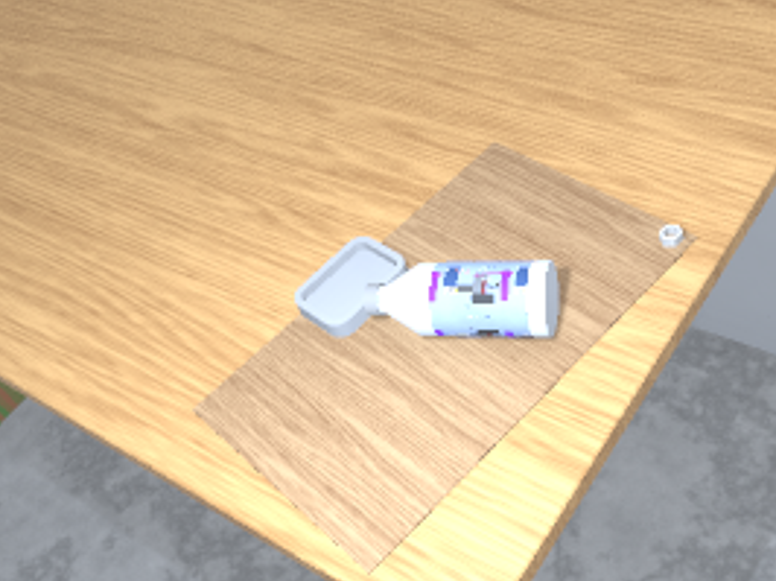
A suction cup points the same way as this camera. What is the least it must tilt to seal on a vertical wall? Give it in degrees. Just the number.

46

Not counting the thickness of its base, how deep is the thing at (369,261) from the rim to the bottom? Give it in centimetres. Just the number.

1.1

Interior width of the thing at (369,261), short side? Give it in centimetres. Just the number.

6.0

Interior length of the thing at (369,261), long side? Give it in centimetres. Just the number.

8.8

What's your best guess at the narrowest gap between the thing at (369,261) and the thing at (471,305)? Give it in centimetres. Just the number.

0.9

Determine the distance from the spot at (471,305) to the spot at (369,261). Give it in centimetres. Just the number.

17.2

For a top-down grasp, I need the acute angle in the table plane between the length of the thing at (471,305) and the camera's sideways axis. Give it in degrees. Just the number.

13

